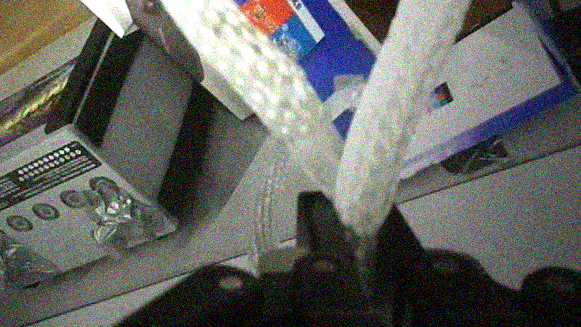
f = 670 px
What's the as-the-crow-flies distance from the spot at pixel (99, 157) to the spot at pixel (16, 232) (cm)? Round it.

about 15 cm

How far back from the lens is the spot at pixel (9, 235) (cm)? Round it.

about 61 cm

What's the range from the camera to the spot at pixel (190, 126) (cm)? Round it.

about 66 cm

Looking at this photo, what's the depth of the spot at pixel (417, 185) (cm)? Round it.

about 51 cm

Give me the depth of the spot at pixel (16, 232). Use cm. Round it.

about 61 cm

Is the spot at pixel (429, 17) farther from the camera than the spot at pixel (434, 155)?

no

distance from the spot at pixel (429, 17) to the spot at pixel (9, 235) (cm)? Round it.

about 56 cm

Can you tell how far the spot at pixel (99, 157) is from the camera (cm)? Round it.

about 53 cm

